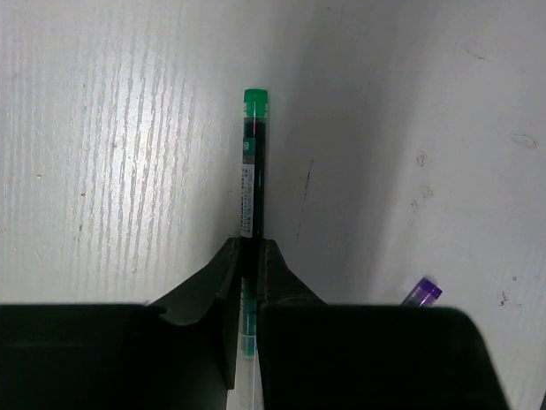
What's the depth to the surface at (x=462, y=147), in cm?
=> approximately 15.8cm
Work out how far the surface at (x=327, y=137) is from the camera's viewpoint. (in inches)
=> approximately 5.8in
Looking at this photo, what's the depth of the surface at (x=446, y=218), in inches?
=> approximately 6.4in
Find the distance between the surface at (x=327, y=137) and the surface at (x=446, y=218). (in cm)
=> approximately 7.0cm
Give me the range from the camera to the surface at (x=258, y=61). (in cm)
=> approximately 13.8cm
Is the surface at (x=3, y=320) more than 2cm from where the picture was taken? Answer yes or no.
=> yes
